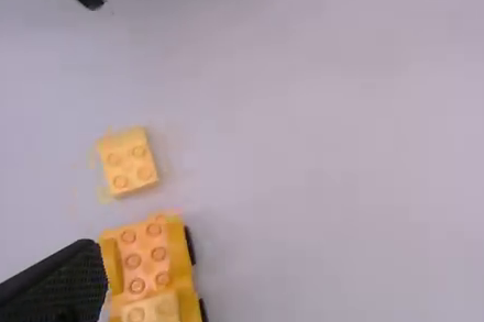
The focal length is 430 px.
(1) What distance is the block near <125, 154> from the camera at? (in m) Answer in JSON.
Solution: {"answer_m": 0.304}
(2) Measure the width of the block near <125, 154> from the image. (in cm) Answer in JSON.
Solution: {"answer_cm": 3.3}
